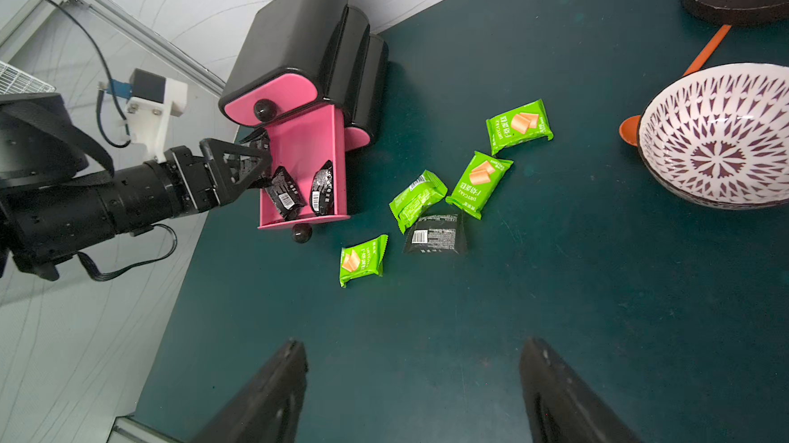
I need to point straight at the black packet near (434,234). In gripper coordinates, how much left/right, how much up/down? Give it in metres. right by 0.034 metres; down by 0.122 metres
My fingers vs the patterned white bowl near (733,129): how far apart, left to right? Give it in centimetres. right by 28.1 centimetres
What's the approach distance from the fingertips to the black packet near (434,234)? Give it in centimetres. about 24.6 centimetres
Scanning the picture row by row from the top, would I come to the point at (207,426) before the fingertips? no
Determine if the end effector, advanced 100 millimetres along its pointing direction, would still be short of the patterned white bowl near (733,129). yes
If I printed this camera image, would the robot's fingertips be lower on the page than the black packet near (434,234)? yes
